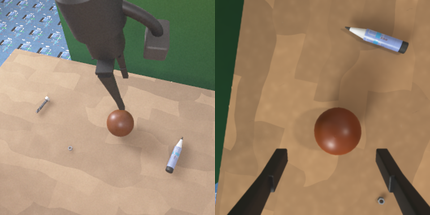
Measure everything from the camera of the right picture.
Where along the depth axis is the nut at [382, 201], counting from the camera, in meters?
0.287 metres, roughly.

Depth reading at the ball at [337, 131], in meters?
Approximately 0.226 metres.

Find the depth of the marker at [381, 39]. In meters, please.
Somewhere near 0.257 metres.

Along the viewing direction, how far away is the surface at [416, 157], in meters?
About 0.275 metres from the camera.

